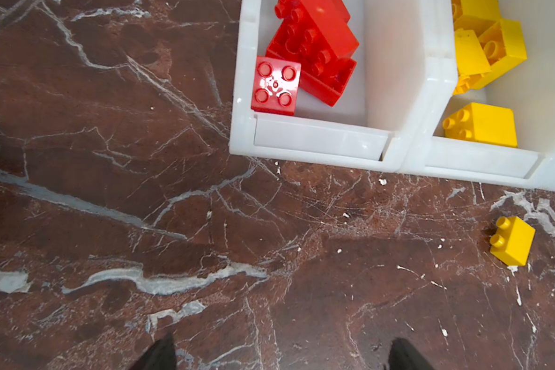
Query: If the gripper needs to reach the yellow lego at 512,240, does it go right or left from the camera's viewpoint?
Result: right
Query: If someone said the yellow lego at 512,240 is to the right of the red plastic studded brick at 275,92 in this photo, would they be wrong?
Result: no
